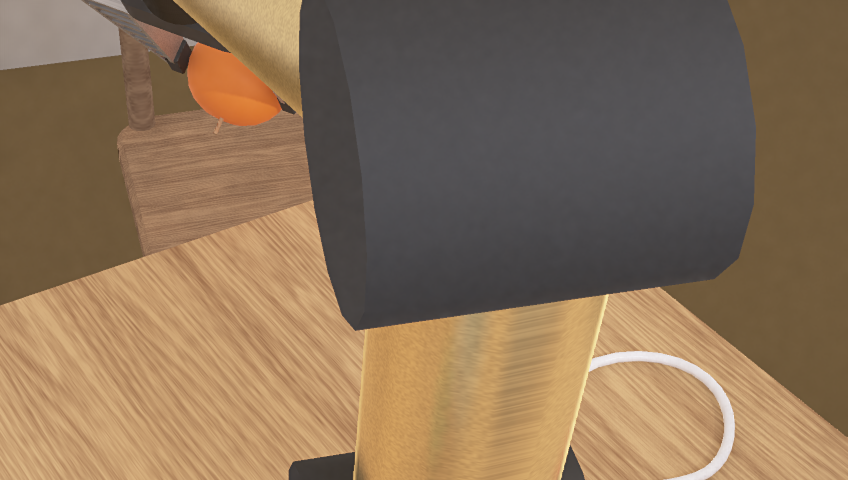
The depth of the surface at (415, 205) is 38.1 cm.
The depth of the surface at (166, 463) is 88.8 cm.
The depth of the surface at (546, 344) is 44.4 cm.
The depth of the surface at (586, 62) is 38.7 cm.
